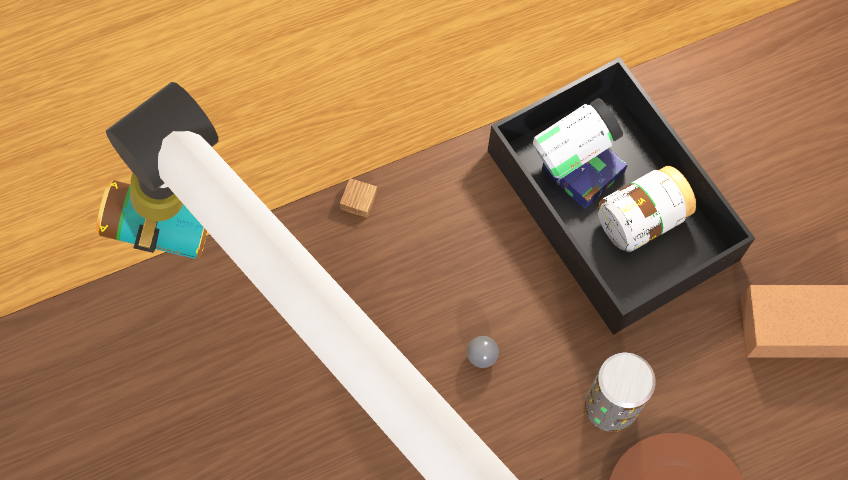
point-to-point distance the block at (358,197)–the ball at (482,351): 0.9 feet.
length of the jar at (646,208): 0.4 feet.
